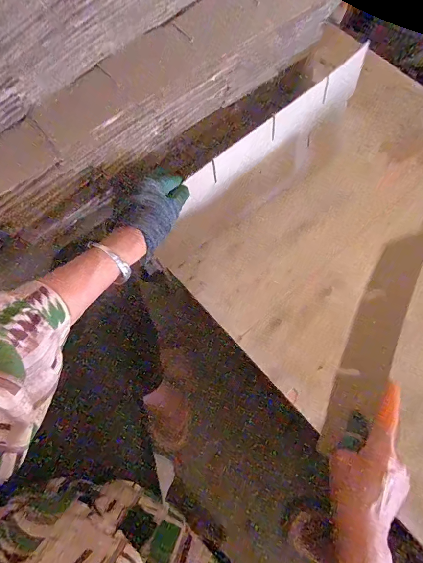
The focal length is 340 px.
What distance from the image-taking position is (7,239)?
450 mm

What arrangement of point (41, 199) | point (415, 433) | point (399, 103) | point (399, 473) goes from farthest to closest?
point (399, 103)
point (415, 433)
point (41, 199)
point (399, 473)

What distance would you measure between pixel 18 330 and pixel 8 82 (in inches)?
12.37

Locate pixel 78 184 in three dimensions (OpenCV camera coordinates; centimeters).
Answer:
(-18.2, -13.3, 47.3)

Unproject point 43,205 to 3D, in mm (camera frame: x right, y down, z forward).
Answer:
(-223, -102, 458)

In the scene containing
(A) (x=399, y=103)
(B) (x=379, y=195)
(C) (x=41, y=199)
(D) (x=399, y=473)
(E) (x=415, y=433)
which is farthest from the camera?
(A) (x=399, y=103)

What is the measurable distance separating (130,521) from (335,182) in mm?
669

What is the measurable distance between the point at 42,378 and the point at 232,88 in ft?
1.582

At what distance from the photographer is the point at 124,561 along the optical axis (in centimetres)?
26.1

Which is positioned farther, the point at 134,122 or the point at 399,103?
the point at 399,103

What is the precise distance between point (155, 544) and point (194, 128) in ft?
1.792

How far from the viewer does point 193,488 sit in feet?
1.407

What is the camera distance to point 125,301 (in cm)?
47.4

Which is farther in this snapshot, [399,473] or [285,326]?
[285,326]

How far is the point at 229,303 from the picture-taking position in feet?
2.063

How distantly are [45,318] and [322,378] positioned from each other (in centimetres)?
42.4

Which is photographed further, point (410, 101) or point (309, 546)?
point (410, 101)

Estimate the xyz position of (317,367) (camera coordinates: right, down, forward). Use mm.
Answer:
(174, 142, 569)

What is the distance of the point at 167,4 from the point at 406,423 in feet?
2.370

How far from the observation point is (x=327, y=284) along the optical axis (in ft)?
2.058

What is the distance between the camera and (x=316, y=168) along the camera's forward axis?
0.711m

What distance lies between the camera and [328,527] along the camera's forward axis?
1.222ft

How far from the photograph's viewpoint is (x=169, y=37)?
520 mm
